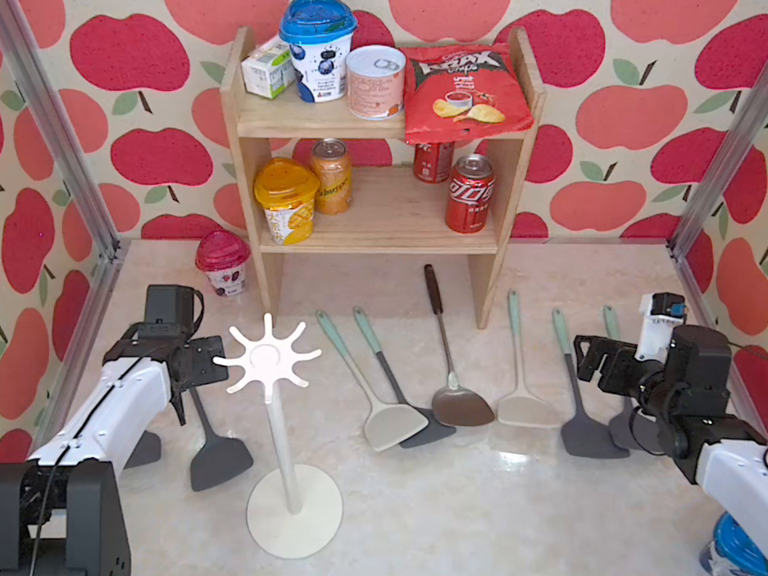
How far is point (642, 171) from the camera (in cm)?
115.2
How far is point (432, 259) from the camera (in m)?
1.205
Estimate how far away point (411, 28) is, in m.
0.947
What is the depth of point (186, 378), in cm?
70.2
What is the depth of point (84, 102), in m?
1.025
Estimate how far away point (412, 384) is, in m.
1.032
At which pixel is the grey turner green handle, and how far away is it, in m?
(586, 440), 0.925 m
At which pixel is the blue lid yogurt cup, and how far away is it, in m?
(319, 28), 0.750 m
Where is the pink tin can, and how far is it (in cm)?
(374, 73), 74.5 cm
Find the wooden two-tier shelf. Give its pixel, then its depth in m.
(392, 210), 0.988 m
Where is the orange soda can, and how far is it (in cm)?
(330, 156), 90.3 cm
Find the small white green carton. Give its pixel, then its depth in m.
(269, 71), 0.784 m
